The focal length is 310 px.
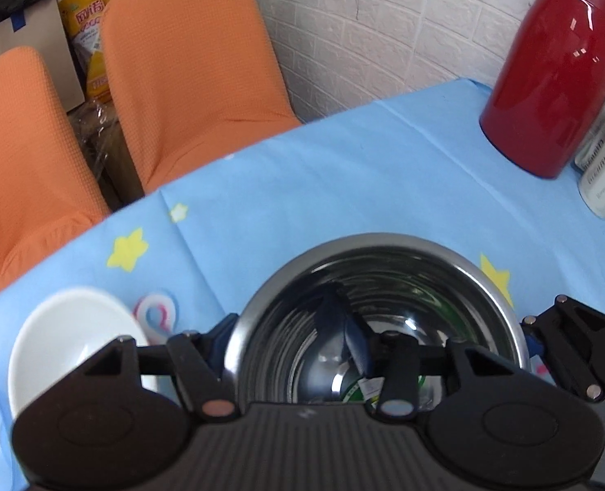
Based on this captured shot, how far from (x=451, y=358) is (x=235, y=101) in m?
0.679

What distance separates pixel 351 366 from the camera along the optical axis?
14.4cm

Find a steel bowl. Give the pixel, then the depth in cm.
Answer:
(382, 284), 15.5 cm

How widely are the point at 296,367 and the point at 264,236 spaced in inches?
4.12

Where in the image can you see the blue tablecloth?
[341,178]

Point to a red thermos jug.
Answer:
(554, 76)

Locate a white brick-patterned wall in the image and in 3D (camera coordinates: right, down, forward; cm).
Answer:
(382, 27), at (15.3, -42.4, 46.4)

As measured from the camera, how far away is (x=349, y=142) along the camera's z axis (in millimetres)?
277

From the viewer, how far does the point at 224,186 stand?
242 millimetres

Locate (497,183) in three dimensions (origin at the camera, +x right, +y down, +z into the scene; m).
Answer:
(0.200, -0.064, 0.262)

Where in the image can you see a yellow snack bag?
(86,27)

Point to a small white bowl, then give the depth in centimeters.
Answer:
(72, 333), 14.4 centimeters

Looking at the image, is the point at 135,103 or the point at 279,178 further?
the point at 135,103

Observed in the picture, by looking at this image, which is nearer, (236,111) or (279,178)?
(279,178)

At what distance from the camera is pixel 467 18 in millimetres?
318

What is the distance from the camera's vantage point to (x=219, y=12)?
0.485m

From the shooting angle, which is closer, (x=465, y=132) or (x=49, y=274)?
(x=49, y=274)

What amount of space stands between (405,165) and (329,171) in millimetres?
74

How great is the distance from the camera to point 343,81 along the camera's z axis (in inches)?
25.47

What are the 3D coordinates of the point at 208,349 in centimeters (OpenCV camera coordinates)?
(-3.5, 3.9, 10.5)

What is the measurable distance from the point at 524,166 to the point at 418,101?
6.10 inches

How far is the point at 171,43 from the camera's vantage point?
470 millimetres

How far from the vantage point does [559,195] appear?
263mm
